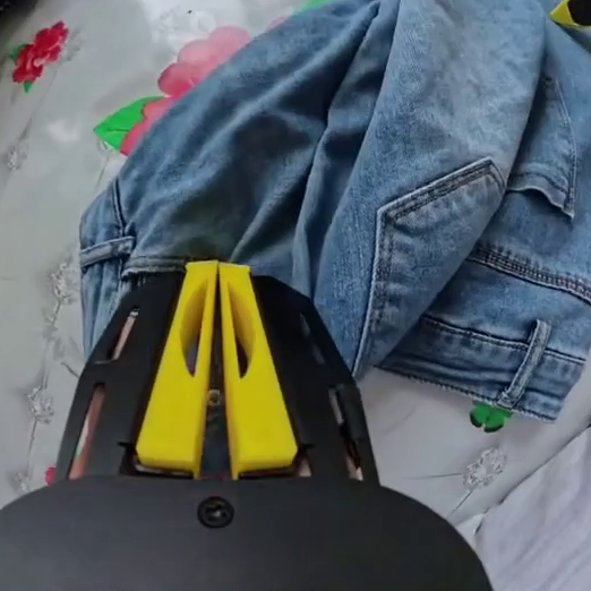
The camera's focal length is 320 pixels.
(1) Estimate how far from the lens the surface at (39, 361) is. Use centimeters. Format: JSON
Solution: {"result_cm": 19.5}
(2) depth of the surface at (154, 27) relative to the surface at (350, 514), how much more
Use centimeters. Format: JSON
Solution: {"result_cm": 12.7}
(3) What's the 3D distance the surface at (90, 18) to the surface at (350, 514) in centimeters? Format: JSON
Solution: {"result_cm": 37.6}
